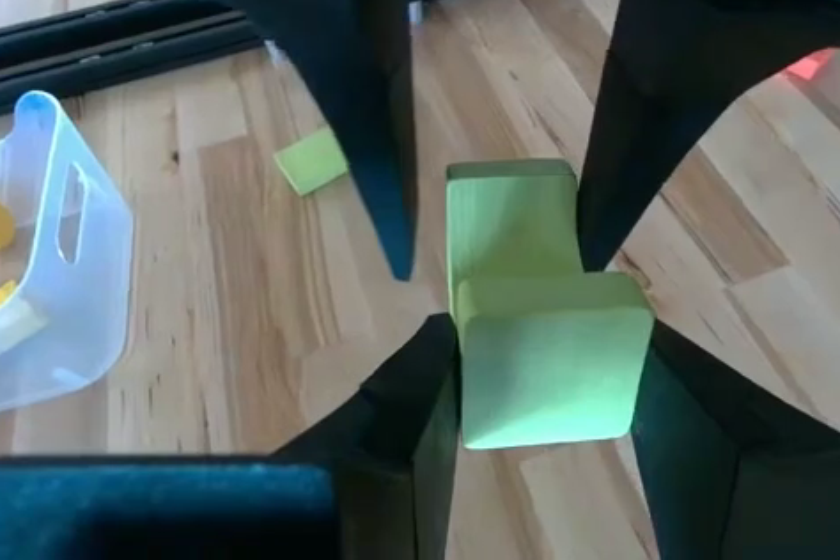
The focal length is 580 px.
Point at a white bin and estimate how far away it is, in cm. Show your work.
Pixel: (52, 362)
Endpoints: (26, 94), (26, 403)
Span in the image = 403 - 94 = 309 px
True span: about 15.4 cm
Distance from the camera = focal length * true span / span in the image = 580 * 15.4 / 309 = 28.9 cm
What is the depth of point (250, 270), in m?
0.32
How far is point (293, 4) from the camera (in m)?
0.09
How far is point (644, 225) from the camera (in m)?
0.33
